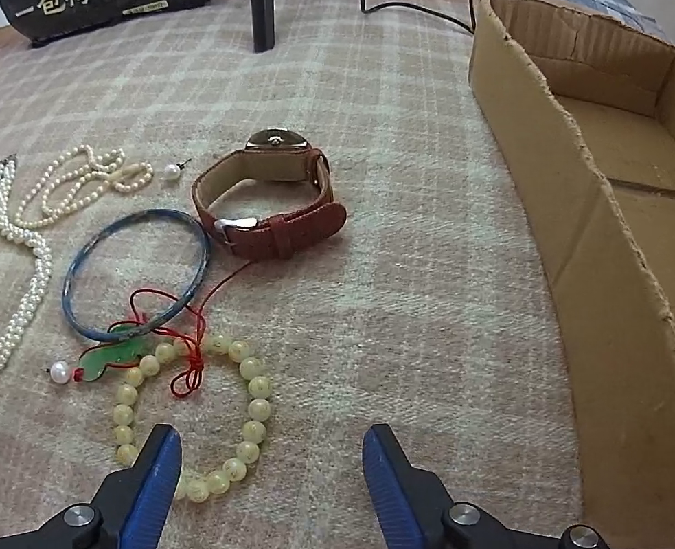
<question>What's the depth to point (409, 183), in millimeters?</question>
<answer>Estimated at 188 millimeters.</answer>
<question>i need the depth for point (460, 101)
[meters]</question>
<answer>Estimated at 0.227 meters.</answer>
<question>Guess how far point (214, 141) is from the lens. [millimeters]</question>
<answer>Maybe 208 millimeters.</answer>
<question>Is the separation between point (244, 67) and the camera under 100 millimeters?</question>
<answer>No.</answer>
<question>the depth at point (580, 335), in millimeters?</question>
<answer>Approximately 127 millimeters.</answer>
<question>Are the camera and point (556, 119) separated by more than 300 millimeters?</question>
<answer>No.</answer>
